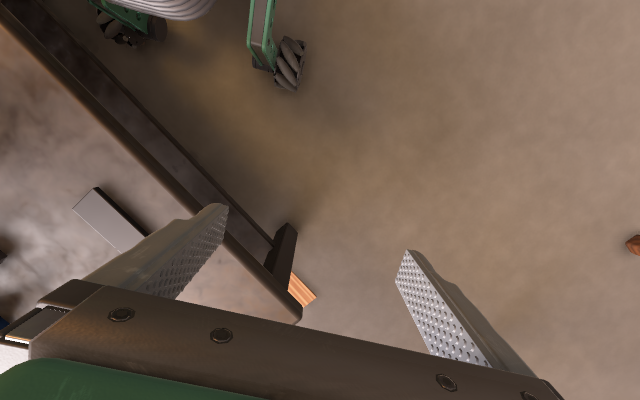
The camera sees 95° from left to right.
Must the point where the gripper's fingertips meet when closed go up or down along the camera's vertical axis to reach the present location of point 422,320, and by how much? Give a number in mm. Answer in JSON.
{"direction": "down", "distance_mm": 30}

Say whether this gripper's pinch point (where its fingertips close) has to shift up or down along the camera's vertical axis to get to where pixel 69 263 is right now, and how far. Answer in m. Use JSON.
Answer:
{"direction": "down", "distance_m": 0.073}

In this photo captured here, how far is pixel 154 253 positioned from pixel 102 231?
43.7 cm

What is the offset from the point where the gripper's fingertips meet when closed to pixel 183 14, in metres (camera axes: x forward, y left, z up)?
(0.257, 0.200, 0.304)

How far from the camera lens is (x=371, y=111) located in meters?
0.825

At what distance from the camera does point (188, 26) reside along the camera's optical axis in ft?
2.528

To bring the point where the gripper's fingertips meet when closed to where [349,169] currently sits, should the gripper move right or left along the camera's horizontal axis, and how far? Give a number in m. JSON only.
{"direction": "right", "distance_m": 0.089}

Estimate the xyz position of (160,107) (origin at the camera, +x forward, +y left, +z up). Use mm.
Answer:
(817, 440, 255)

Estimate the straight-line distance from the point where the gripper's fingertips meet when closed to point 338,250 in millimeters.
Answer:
753

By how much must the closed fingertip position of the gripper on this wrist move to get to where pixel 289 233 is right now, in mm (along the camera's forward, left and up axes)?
(648, 82, -66)

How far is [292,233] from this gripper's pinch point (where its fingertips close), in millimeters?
678

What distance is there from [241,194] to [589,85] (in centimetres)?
102.0

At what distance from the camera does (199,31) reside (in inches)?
30.46

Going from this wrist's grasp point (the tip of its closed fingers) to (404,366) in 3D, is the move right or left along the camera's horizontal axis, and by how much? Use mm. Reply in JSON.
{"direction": "right", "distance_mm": 22}

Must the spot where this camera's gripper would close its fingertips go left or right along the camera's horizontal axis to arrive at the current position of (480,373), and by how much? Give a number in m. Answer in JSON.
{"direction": "right", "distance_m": 0.042}

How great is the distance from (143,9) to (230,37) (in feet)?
1.210

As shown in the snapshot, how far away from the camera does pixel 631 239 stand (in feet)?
2.992

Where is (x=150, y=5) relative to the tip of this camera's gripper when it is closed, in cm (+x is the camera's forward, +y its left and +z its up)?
(22.4, 23.0, 29.6)

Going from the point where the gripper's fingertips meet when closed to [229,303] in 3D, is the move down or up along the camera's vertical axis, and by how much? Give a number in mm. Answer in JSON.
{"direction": "down", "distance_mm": 144}

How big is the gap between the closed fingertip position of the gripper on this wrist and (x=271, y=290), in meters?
0.337
